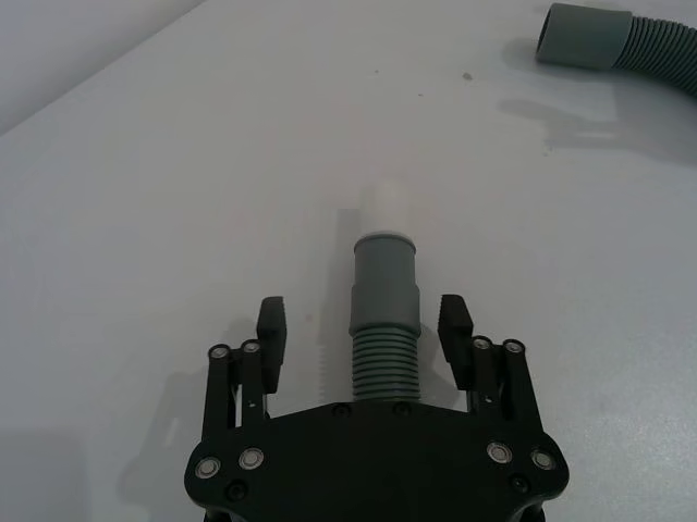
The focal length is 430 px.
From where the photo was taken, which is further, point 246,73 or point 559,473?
point 246,73

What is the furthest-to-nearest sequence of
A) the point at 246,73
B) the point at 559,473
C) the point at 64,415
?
1. the point at 246,73
2. the point at 64,415
3. the point at 559,473

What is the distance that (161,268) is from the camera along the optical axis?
19.0 centimetres

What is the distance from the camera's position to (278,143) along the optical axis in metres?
0.225

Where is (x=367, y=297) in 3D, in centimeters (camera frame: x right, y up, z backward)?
(0.7, -1.3, -15.9)

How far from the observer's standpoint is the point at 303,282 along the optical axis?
0.188 m

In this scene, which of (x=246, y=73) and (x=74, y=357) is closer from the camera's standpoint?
(x=74, y=357)

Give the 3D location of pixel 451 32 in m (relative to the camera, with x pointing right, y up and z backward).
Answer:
(0.064, 0.143, -0.263)

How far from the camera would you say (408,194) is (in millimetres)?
206

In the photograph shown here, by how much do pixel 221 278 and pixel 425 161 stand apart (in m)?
0.114

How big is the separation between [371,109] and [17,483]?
8.78 inches

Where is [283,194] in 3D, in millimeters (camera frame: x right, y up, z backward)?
(-31, 34, -210)

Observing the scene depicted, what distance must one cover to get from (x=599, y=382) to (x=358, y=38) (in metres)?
0.227

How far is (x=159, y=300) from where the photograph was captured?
0.600 ft

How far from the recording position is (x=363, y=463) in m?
0.093

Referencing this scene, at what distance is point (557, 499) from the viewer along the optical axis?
0.143 metres

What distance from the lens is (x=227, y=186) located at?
8.34 inches

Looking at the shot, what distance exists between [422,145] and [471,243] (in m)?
0.062

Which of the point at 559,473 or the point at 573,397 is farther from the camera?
the point at 573,397

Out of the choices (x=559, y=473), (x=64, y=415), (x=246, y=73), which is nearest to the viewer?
(x=559, y=473)

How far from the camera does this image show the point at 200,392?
6.61 inches

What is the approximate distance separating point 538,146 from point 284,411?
17.8cm

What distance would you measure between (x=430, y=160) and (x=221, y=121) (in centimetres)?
11.5
